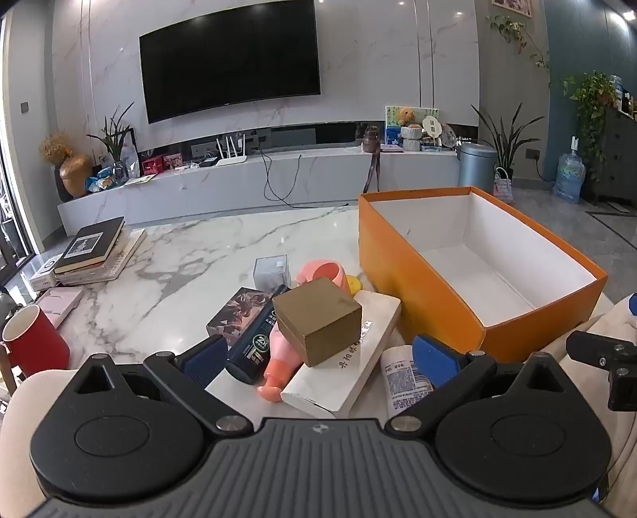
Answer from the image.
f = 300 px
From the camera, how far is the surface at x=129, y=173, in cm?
184.0 centimeters
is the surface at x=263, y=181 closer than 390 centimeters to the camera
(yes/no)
yes
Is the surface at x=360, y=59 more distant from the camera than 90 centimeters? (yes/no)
yes
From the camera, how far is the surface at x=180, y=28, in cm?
132.1 centimeters
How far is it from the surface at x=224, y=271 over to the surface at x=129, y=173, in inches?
77.4 inches
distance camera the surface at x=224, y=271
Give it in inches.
19.9 inches
